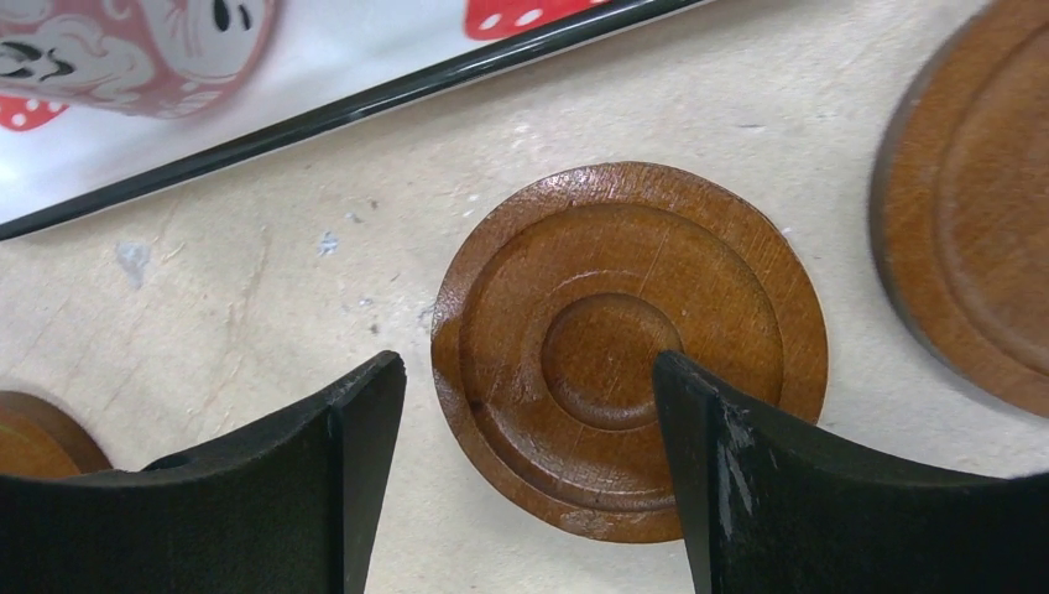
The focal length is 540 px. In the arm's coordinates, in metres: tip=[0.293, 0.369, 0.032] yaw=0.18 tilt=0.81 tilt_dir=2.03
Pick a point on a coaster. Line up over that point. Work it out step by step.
Coaster: pixel (631, 353)
Spot straight below the gripper: (537, 354)
Error right in the picture ≈ 0.027 m
Error up in the picture ≈ 0.002 m
Picture right, in the arm's axes = (cos(yaw), sin(yaw)) = (cos(0.18), sin(0.18)) = (0.984, 0.179)
Picture up, in the arm's axes = (-sin(yaw), cos(yaw)) = (-0.179, 0.984)
Move = error right × picture right + error up × picture up = 0.027 × (0.984, 0.179) + 0.002 × (-0.179, 0.984) = (0.026, 0.007) m
New position = tip + move = (0.293, 0.369) + (0.026, 0.007) = (0.319, 0.376) m
Distance to move = √(0.026² + 0.007²) = 0.027 m
Already lined up (within 0.02 m)? 0.027 ≥ 0.02, so no
